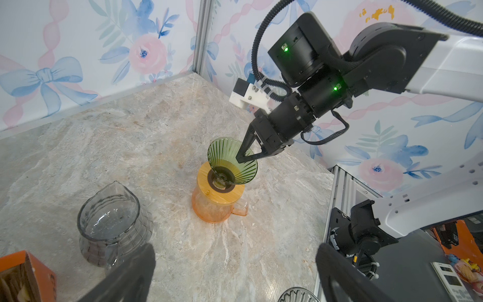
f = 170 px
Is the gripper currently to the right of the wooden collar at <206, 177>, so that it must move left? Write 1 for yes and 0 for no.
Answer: 1
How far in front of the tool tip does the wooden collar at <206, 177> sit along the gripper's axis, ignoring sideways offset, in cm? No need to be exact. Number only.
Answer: 22
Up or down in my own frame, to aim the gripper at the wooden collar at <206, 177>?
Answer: down
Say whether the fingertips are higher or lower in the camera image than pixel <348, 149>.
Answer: lower
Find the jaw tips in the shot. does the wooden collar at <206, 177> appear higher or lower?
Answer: higher
